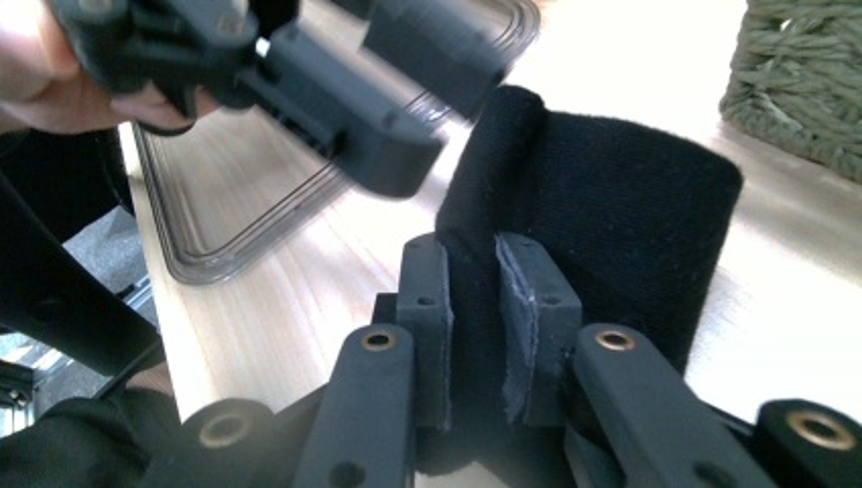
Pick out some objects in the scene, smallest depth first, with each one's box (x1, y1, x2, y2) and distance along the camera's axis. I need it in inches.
green woven basket: [720, 0, 862, 183]; 4.5 in
clear plastic tray: [136, 0, 539, 285]; 8.4 in

